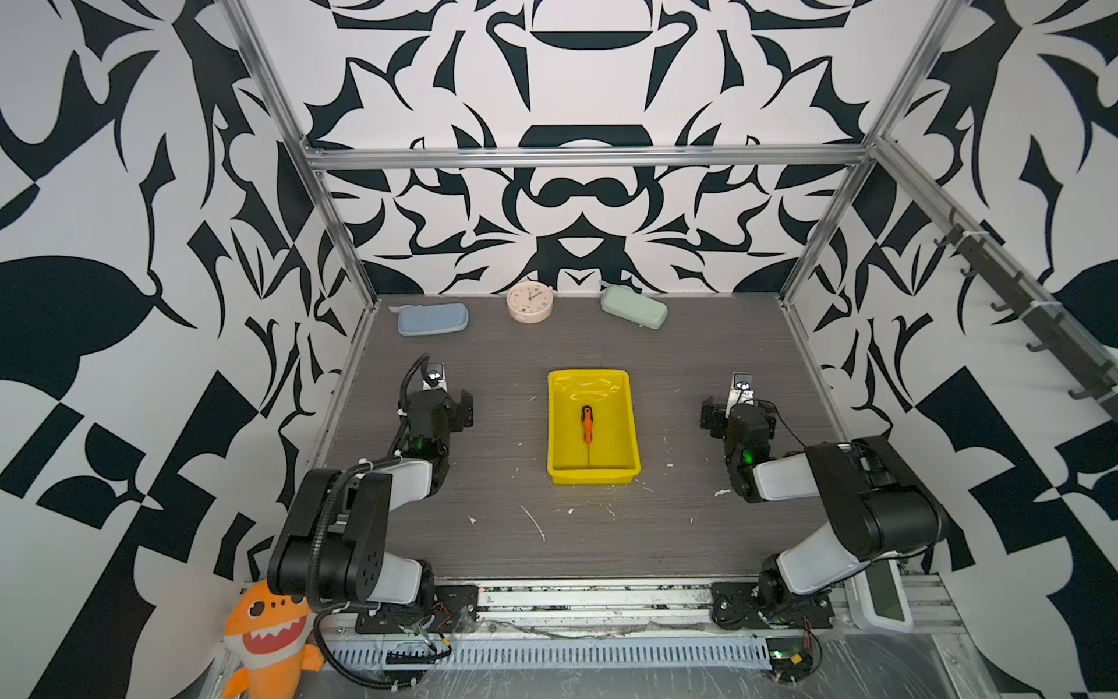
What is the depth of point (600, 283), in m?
1.25
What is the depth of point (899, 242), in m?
0.88
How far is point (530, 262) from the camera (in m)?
1.20
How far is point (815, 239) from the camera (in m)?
1.12
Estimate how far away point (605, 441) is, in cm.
94.5
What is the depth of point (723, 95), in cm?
87.2
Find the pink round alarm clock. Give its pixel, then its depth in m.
(529, 302), 1.184 m
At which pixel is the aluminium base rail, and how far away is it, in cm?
(932, 607), 76.6 cm
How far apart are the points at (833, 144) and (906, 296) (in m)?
0.36
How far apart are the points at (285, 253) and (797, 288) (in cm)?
126.7
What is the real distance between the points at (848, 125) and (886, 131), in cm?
7.0
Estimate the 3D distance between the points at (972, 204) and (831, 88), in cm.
33.8
